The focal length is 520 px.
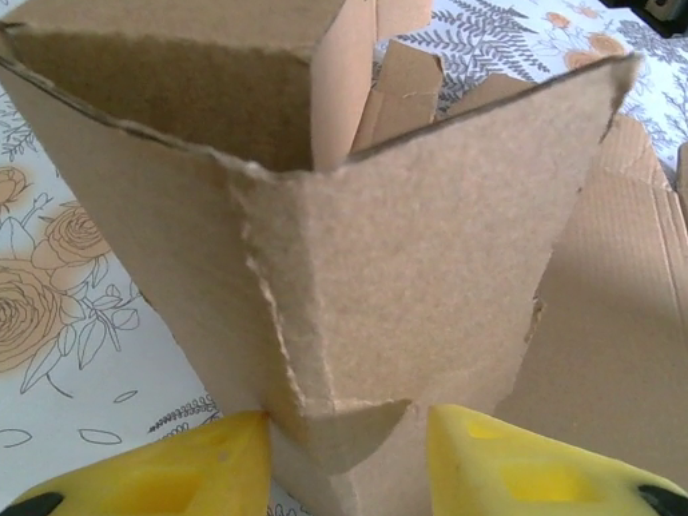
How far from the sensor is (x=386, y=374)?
8.2 cm

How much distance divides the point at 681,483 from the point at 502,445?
16.2 centimetres

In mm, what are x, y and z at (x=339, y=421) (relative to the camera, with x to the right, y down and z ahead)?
(-1, 26, 84)

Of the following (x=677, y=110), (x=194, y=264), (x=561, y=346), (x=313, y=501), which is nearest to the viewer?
(x=194, y=264)

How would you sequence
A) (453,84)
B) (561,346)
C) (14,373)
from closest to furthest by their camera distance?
(14,373)
(561,346)
(453,84)

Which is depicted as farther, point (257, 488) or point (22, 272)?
point (22, 272)

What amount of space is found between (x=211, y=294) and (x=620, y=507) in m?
0.06

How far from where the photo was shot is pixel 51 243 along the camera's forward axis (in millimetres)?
192

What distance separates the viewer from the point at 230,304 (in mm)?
68

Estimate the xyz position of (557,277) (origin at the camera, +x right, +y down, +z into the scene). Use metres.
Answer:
(0.096, 0.009, 0.234)

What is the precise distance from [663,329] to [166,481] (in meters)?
0.23

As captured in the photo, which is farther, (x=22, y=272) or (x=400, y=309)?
(x=22, y=272)

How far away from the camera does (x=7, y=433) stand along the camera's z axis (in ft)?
0.51

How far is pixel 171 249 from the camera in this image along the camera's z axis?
2.65 inches

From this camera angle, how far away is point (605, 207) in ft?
0.88

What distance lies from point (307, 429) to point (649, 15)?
16.9 centimetres

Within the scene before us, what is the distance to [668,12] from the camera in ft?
0.51

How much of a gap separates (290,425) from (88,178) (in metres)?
0.05

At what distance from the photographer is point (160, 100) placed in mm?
56

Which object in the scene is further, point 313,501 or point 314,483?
point 313,501

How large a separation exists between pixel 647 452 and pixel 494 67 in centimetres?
23.2

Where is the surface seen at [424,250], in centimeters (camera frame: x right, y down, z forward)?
(1.0, -0.1, 6.4)

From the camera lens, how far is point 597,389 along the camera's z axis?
20.6 centimetres
